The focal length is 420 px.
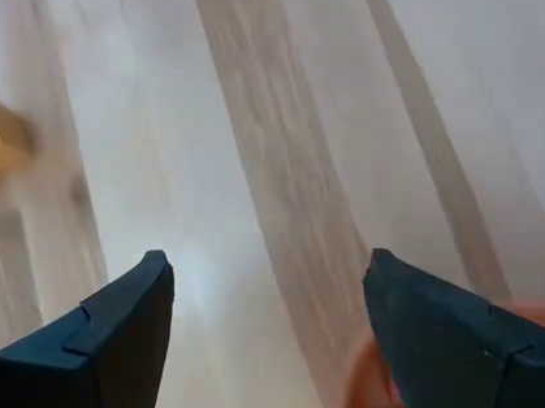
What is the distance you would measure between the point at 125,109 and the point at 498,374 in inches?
8.64

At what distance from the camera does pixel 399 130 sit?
226 mm

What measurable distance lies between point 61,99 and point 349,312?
19.9 cm

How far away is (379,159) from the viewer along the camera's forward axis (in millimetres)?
224

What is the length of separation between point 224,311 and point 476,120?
0.16 metres

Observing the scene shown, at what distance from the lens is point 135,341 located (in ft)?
0.24

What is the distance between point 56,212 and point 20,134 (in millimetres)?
51

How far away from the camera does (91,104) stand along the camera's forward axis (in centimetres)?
23.4

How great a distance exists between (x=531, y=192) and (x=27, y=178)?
0.27 meters

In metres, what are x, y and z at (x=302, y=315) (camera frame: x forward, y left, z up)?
(0.214, -0.014, -0.056)

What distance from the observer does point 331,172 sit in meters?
0.22

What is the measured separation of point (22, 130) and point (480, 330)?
0.820 feet

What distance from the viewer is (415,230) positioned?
21.8cm

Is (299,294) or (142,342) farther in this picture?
(299,294)

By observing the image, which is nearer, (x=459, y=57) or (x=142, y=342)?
(x=142, y=342)

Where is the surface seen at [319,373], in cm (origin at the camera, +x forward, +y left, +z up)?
(21.0, -2.2, -8.3)

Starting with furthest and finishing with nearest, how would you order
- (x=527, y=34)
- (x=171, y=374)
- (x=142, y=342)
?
1. (x=527, y=34)
2. (x=171, y=374)
3. (x=142, y=342)

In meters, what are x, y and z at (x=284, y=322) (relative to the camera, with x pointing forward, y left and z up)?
(0.214, -0.005, -0.060)

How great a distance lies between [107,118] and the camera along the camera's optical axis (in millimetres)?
232

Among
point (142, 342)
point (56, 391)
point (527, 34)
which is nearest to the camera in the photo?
point (56, 391)

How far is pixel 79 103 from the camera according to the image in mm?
234

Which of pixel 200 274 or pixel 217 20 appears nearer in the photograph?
pixel 200 274

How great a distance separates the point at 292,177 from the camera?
22.4cm
